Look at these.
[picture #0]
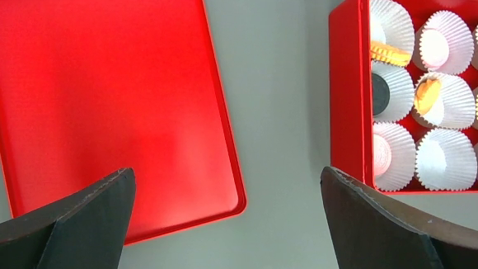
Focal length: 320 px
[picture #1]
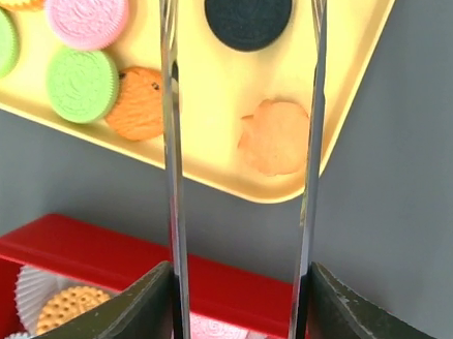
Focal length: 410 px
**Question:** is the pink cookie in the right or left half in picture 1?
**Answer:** Left

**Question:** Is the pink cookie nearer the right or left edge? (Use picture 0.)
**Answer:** Right

